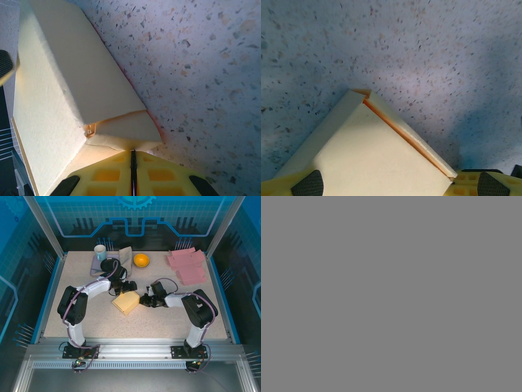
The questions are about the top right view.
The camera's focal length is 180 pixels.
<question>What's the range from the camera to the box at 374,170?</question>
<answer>11.5 cm</answer>
